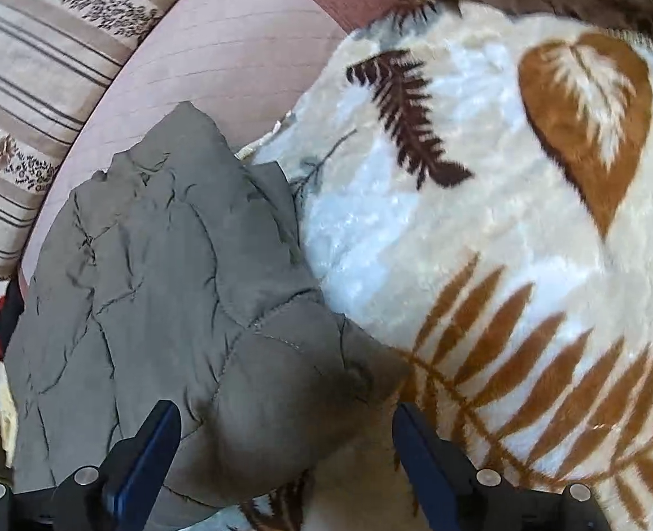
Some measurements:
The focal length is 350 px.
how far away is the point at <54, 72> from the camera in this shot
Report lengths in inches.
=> Maybe 12.8 in.
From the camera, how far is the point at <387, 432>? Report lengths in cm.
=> I'd say 14.7 cm.
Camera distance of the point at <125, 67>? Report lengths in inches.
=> 14.4 in.
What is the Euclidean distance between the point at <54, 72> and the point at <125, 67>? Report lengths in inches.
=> Roughly 4.4 in.
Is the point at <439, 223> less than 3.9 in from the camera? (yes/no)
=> no
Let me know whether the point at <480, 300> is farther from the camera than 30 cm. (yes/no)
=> no
